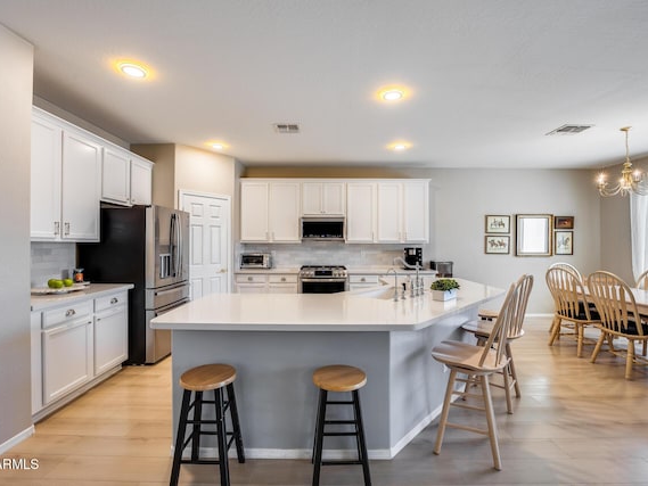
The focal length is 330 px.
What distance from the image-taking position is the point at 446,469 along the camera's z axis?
73.8 inches

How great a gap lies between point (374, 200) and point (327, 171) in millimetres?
964

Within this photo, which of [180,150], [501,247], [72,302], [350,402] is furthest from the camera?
[501,247]

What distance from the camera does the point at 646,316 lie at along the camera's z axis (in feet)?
11.4

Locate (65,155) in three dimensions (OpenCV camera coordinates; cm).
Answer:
(-216, -73, 277)

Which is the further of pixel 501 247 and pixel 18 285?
pixel 501 247

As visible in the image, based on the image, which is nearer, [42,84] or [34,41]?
[34,41]

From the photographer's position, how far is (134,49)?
7.13 ft

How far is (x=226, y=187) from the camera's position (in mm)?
4867

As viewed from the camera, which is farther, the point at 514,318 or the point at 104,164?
the point at 104,164

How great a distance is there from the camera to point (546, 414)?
2464 millimetres

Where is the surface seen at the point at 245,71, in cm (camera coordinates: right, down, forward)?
(-58, -127, 246)

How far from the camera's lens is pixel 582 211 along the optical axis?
564cm

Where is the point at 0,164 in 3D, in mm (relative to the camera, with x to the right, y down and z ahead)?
(-1913, -465, 1953)

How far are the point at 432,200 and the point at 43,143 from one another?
5.05 meters

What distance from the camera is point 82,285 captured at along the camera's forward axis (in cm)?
295

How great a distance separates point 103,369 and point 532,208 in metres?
6.35

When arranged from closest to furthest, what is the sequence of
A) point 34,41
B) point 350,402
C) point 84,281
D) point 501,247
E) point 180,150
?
point 350,402 → point 34,41 → point 84,281 → point 180,150 → point 501,247

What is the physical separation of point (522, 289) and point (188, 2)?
2648mm

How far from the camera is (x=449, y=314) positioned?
6.70ft

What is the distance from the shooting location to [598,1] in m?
1.74

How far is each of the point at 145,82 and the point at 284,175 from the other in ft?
10.1

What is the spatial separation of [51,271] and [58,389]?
3.87 feet
